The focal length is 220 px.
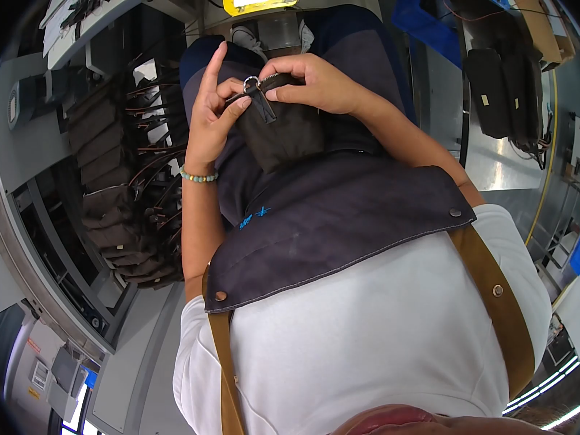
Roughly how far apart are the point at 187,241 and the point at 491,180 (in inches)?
31.59

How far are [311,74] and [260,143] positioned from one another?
0.106m

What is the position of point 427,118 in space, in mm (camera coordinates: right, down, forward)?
(731, -544, 950)

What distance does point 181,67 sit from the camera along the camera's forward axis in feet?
1.108

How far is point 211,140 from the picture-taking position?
0.804ft

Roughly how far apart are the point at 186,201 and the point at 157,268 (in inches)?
15.63

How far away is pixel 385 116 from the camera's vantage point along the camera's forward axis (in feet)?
0.778

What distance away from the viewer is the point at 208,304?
17.3cm

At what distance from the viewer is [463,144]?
44.2cm

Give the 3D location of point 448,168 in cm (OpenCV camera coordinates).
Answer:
(22.6, -7.4, 25.7)

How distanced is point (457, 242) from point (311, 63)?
0.232 metres

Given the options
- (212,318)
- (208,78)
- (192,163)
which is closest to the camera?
(212,318)

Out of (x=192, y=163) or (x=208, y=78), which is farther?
(x=192, y=163)

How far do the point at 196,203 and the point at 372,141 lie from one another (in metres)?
0.286

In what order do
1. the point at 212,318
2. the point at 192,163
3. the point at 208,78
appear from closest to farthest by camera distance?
the point at 212,318
the point at 208,78
the point at 192,163

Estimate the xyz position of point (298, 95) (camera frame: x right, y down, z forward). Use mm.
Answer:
(8, -128, 210)

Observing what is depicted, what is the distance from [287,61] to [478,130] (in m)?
0.544

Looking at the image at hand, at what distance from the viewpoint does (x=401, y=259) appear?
157mm

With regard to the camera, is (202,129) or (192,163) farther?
(192,163)

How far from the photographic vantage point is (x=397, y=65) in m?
0.621

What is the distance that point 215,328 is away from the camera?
0.535 feet

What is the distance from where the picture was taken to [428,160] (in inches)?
10.15
